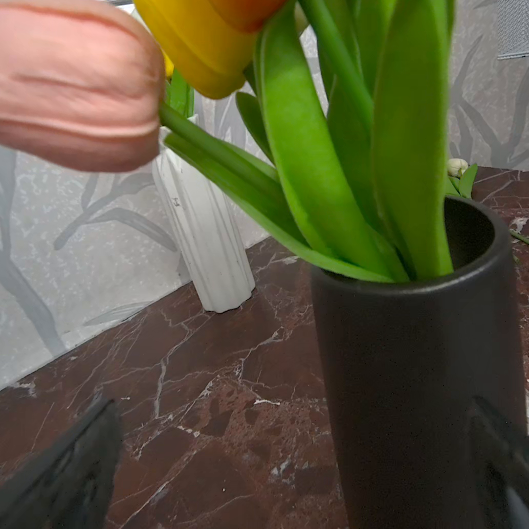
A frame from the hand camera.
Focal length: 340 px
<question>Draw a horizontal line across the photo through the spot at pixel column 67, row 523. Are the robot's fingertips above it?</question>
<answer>Yes.</answer>
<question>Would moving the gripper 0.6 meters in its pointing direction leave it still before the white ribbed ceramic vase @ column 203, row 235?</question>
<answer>no</answer>
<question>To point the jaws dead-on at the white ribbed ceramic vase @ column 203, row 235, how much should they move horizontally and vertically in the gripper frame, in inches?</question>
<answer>Move 4.3 inches left and 4.7 inches down.</answer>
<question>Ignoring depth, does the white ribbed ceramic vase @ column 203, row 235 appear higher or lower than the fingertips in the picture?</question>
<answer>The white ribbed ceramic vase @ column 203, row 235 is higher in the picture.</answer>
